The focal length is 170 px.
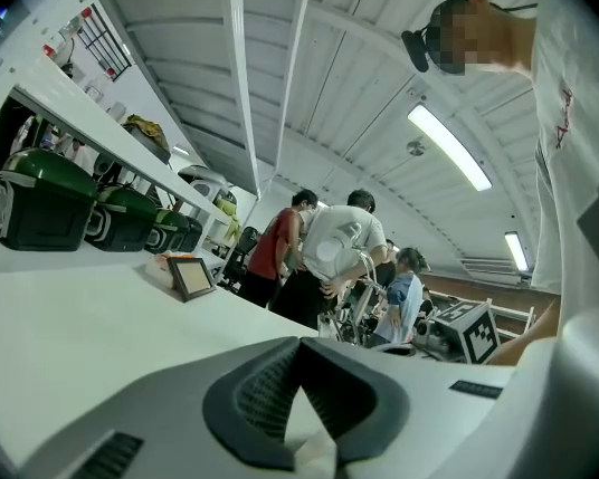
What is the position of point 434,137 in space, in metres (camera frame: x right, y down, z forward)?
(1.218, -0.943, 1.177)

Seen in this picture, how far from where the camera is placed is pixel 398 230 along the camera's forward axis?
399.6cm

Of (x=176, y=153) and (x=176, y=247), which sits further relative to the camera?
(x=176, y=153)

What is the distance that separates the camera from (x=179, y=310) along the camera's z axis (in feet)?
0.921

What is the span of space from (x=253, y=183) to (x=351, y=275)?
3.674 feet

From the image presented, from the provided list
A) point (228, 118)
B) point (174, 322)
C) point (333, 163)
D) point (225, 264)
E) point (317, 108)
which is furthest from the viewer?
point (333, 163)

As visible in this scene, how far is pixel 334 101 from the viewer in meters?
1.736

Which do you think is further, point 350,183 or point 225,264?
point 350,183

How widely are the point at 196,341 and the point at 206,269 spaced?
0.282 metres

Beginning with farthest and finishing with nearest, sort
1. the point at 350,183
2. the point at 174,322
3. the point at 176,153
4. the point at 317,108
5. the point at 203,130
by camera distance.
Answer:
1. the point at 176,153
2. the point at 350,183
3. the point at 317,108
4. the point at 203,130
5. the point at 174,322

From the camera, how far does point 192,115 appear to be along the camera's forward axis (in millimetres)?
764

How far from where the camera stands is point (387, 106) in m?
1.480

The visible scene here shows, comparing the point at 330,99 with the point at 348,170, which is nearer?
the point at 330,99

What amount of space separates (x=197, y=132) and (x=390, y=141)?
2.169 m

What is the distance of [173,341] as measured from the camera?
0.199 meters

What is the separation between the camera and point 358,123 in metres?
1.901

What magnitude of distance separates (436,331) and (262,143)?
1804 millimetres

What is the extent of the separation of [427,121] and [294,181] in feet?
11.688

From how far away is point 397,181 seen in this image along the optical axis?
8.251 ft

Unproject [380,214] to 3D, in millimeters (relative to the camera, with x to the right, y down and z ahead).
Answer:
(1924, -601, 3789)

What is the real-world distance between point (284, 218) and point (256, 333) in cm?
96.5

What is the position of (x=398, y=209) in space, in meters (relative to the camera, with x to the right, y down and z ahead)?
(1.843, -0.582, 2.887)

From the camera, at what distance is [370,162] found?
2.460 m
